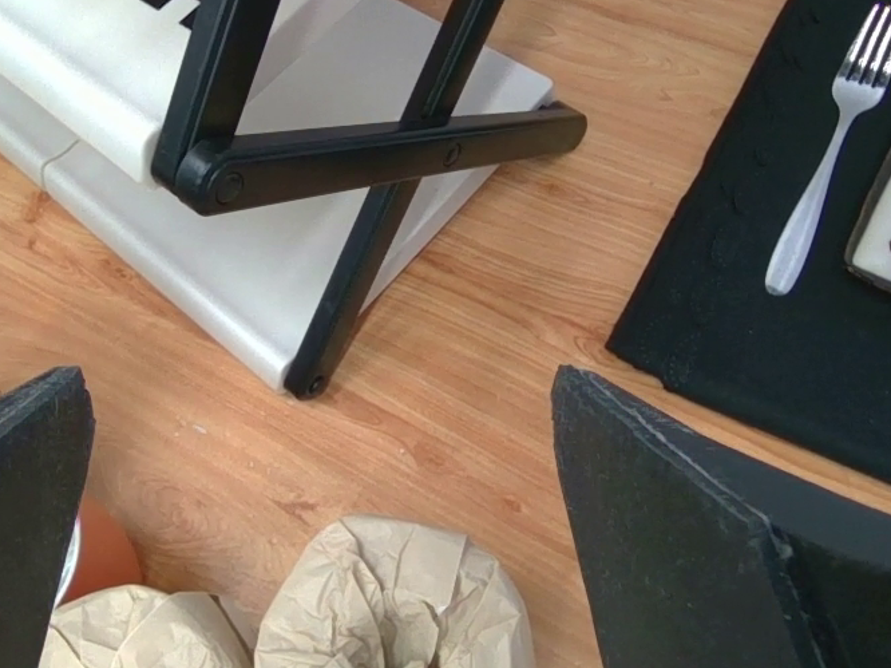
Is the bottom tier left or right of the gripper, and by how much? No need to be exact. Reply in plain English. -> The lateral offset of the bottom tier from the gripper fingertips is 2 in to the left.
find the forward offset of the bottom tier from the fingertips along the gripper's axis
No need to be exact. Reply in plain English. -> The approach-axis offset between the TCP and the bottom tier is 10 in.
